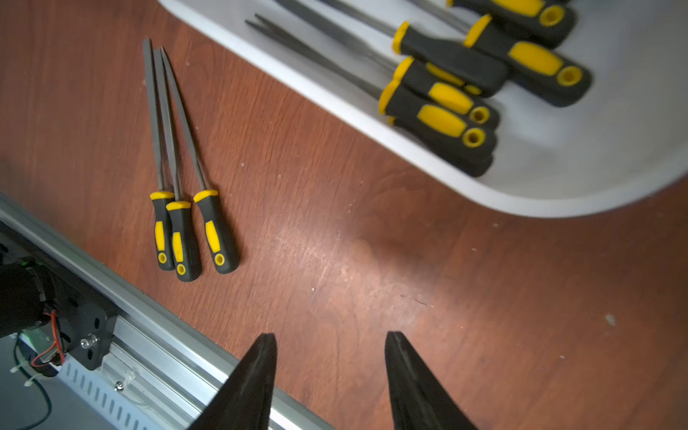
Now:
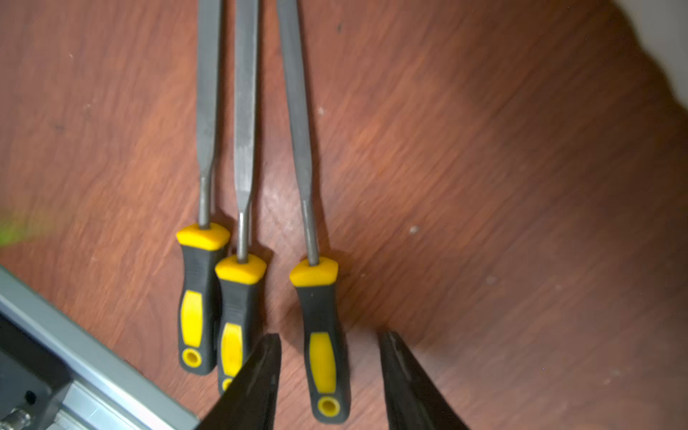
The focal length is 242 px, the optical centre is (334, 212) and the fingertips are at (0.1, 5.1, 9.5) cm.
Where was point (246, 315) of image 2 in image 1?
[182, 225]
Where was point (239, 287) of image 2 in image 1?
[177, 211]
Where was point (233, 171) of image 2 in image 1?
[168, 162]
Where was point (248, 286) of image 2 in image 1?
[180, 209]
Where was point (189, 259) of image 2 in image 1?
[156, 206]
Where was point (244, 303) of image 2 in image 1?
[181, 218]
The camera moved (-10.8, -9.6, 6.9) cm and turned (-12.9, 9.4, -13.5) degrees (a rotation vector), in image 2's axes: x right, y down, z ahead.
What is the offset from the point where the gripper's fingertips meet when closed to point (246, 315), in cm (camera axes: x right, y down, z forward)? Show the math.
Match in image 1: (182, 225)
Lens distortion: small
Without the rotation = (182, 225) rotated by (12.9, -9.4, 13.5) degrees = (122, 121)
Parallax in y = 121 − 315 = -194 px
Pixels from centre = 121 − 212 = -91 px
Depth = (focal length × move down − pixels from centre × move ahead) / parallax = (242 × (-9.6) − (-91) × 6.9) / (-194) = (-2323.2 − (-627.9)) / (-194) = -1695.3 / (-194) = 8.7 cm
Right of the camera ≈ -3.2 cm
Down from the camera ≈ 3.5 cm
From the fingertips = (right, down, depth) − fingertips = (-3.2, 3.5, 8.7) − (0.1, 5.1, 9.5) = (-3.3, -1.6, -0.8) cm
If I closed now, would that point be between the fingertips? maybe
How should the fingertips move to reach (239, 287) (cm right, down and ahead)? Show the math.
Match in image 1: (177, 211)
Lens distortion: small
Without the rotation = (177, 211) rotated by (12.9, -9.4, 13.5) degrees = (116, 102)
Parallax in y = 102 − 287 = -185 px
Pixels from centre = 102 − 212 = -110 px
Depth = (focal length × move down − pixels from centre × move ahead) / parallax = (242 × (-9.6) − (-110) × 6.9) / (-185) = (-2323.2 − (-759)) / (-185) = -1564.2 / (-185) = 8.5 cm
Right of the camera = (x − centre x) × depth / focal length = (239 − 334) × 8.5 / 242 = -3.3 cm
Down from the camera = (y − centre y) × depth / focal length = (287 − 212) × 8.5 / 242 = 2.6 cm
From the fingertips = (right, down, depth) − fingertips = (-3.3, 2.6, 8.5) − (0.1, 5.1, 9.5) = (-3.4, -2.5, -1.0) cm
If I closed now, would that point be between the fingertips? no
